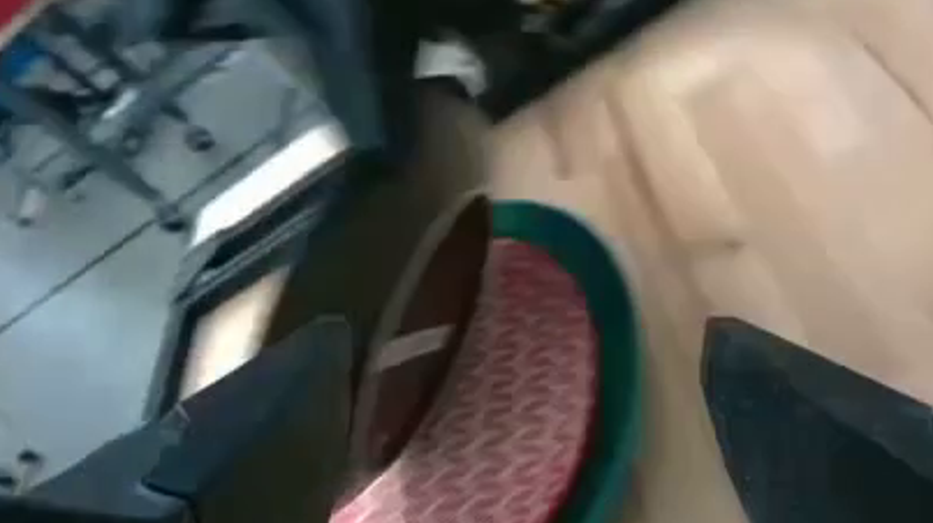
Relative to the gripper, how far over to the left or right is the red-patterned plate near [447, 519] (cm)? left: 1.7 centimeters
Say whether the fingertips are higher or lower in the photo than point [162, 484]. higher
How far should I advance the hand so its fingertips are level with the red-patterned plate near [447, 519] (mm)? about 173 millimeters
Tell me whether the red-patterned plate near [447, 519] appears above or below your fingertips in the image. below
